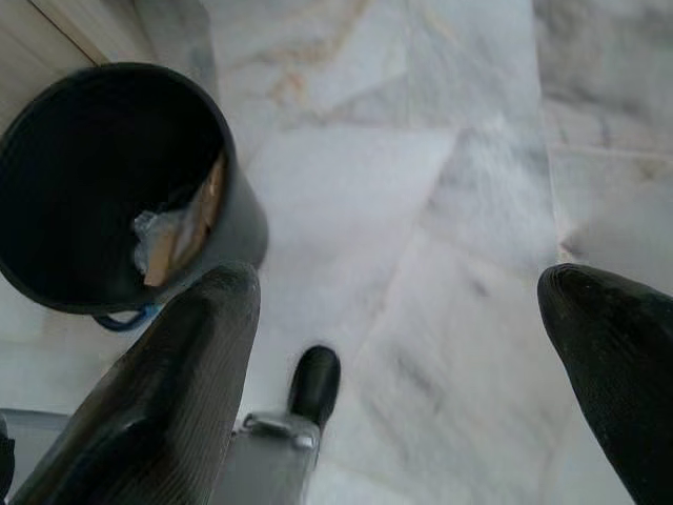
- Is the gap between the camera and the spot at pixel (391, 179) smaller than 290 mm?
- No.
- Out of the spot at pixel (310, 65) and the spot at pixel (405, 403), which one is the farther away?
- The spot at pixel (310, 65).
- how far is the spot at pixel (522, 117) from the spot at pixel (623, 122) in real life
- Around 163 mm.
